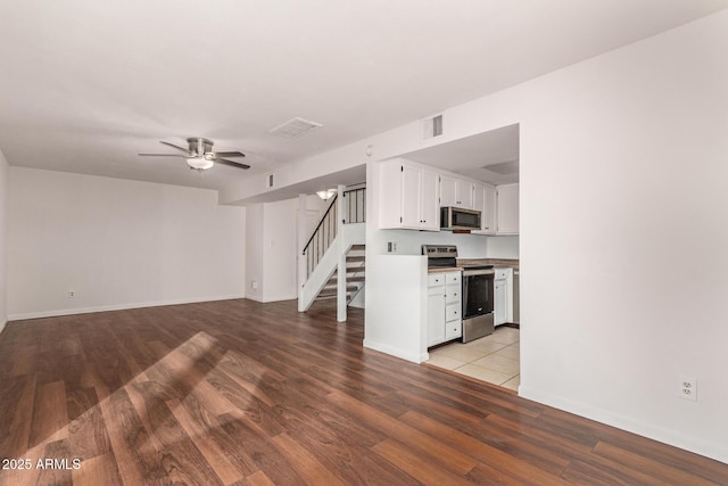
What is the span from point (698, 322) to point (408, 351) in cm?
246

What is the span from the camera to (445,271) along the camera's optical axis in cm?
427

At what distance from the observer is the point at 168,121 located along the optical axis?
3812mm

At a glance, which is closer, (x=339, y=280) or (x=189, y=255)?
(x=339, y=280)

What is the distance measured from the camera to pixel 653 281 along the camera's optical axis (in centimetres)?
229

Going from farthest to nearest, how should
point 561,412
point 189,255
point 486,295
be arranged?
point 189,255 > point 486,295 > point 561,412

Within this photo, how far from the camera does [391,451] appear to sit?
2117 mm

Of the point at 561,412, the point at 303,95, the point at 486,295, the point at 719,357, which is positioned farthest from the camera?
the point at 486,295

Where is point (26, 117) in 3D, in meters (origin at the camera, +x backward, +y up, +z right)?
(-3.71, 1.34, -3.61)

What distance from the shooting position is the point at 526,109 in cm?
295

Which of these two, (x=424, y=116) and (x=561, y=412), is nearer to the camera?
(x=561, y=412)

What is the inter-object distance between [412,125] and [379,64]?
1.26 metres

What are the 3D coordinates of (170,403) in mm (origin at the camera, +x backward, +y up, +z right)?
(-2779, -1288, -1558)

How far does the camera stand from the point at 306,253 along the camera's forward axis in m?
7.00

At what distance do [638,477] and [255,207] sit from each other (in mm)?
7913

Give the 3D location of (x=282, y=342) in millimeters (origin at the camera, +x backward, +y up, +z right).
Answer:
(-4594, -1314, -1080)

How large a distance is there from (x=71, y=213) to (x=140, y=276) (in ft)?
5.46

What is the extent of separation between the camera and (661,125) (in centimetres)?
229

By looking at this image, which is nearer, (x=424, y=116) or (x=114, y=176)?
(x=424, y=116)

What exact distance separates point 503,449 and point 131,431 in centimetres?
244

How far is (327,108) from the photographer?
11.6 ft

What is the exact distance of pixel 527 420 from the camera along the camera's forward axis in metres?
2.49

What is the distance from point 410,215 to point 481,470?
2.86 metres
